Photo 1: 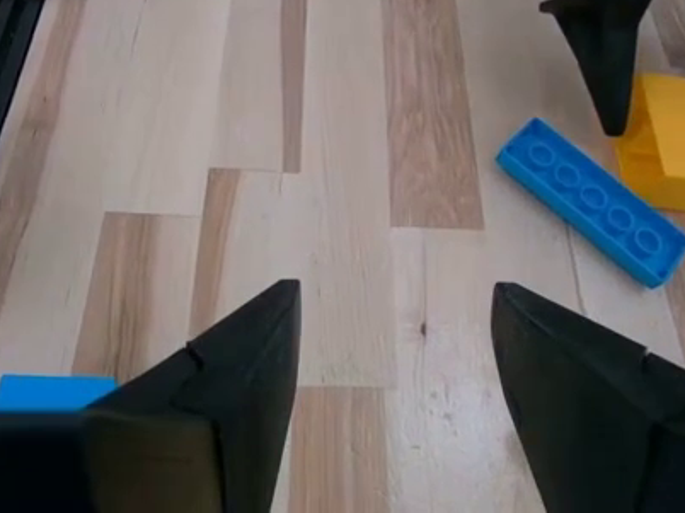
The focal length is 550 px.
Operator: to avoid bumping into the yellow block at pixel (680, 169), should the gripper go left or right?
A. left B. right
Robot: A
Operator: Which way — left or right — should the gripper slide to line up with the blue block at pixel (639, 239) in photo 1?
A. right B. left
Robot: A
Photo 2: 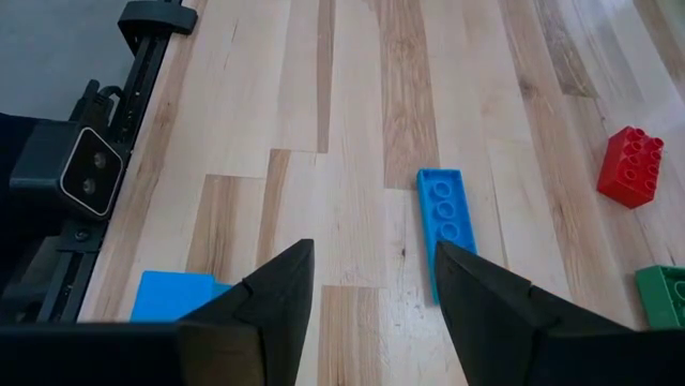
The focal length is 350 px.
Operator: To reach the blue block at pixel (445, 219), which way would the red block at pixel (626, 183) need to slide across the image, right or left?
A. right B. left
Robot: B
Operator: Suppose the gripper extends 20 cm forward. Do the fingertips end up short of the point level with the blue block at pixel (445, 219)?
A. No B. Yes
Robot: A
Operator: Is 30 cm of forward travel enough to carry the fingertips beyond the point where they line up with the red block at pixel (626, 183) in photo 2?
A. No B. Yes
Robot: B
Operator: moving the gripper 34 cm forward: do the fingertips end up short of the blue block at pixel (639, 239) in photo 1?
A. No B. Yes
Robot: A
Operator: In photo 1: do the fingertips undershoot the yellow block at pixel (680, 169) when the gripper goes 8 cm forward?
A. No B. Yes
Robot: B
